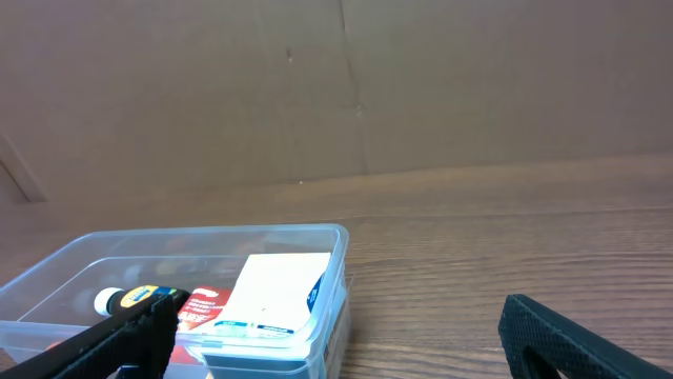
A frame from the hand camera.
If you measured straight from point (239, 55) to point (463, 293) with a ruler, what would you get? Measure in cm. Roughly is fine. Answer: 51
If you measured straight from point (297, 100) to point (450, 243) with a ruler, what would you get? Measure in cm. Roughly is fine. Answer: 36
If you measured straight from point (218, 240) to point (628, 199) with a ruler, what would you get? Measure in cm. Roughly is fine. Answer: 50
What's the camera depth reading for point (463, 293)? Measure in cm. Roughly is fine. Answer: 34
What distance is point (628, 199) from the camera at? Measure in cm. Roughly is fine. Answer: 43
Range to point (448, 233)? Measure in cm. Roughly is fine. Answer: 44
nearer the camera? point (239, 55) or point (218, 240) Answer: point (218, 240)
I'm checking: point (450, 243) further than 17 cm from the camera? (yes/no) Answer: yes
